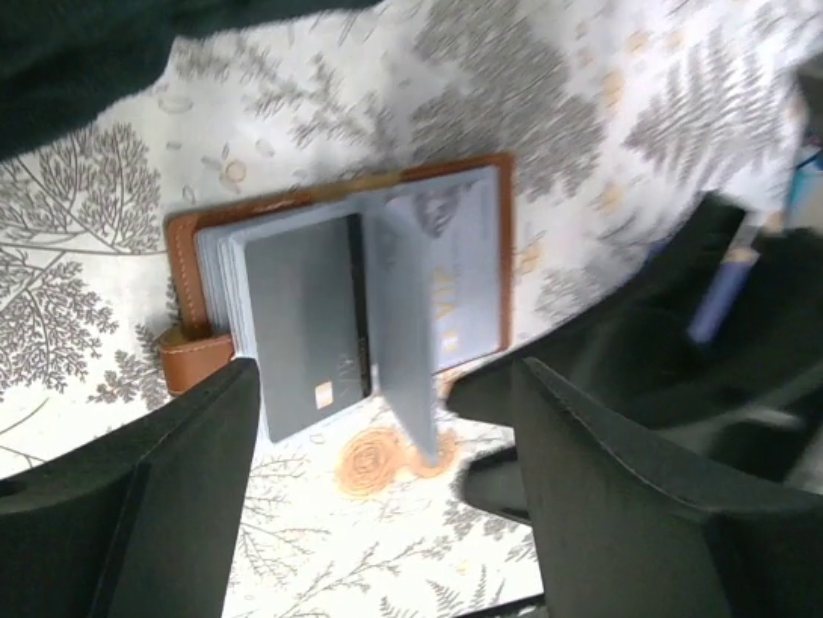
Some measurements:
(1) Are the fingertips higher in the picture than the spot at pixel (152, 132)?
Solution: no
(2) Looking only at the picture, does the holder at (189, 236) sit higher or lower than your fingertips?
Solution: higher
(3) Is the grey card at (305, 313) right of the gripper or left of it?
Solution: left
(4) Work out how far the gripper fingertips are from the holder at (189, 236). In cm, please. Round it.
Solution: 12
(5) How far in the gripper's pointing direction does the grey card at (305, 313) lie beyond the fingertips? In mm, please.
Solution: 79
